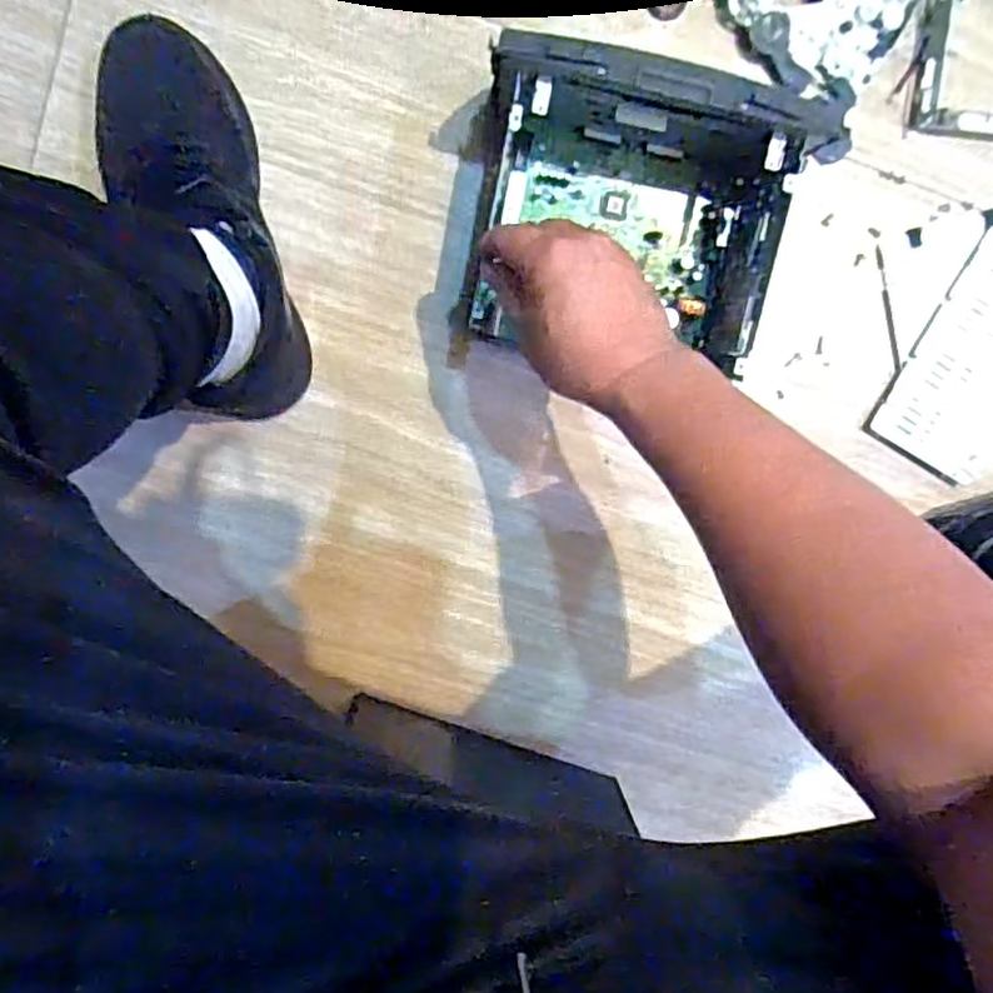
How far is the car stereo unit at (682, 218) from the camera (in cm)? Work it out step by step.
Edges: (491, 87), (848, 137)
Physical size ~ 23.9 cm
Apparent size = sqrt((848 - 491)**2 + (137 - 87)**2) = 360 px
Focal length ~ 770 px
Distance = focal length * physical size / apparent size = 770 * 23.9 / 360 = 51.1 cm
